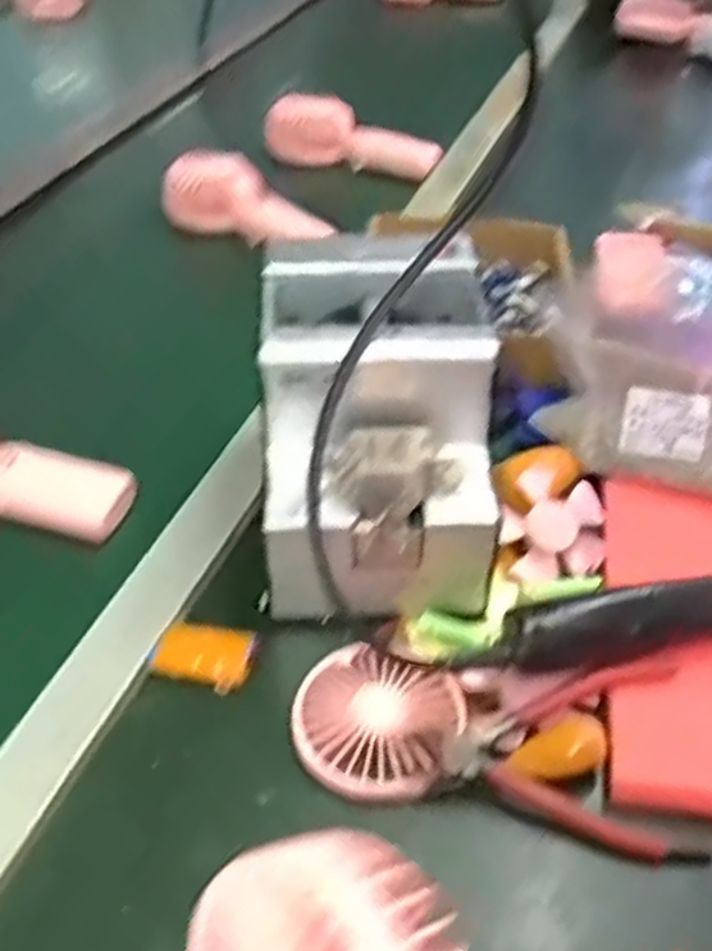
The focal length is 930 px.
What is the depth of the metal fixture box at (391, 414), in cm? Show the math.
Opposite edges: (376, 235), (386, 617)
Actual span ≈ 21.8 cm
Apparent span = √((386 - 376)² + (617 - 235)²) = 382 px
Depth = focal length × actual span / apparent span = 930 × 21.8 / 382 = 53.1 cm
